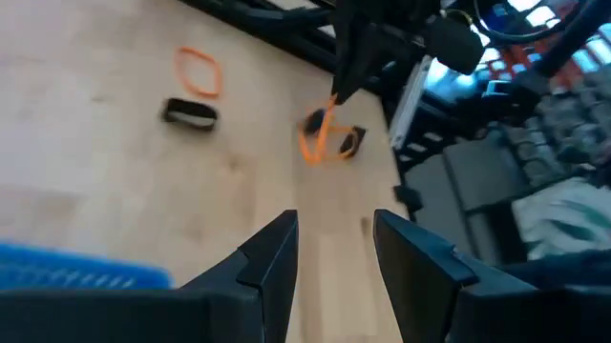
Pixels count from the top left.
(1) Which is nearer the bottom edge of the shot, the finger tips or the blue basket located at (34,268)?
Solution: The blue basket located at (34,268).
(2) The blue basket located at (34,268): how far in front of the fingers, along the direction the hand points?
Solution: 0.04m.
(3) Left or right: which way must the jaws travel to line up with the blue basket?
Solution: Left.
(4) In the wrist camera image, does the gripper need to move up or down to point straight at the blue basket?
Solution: Down.
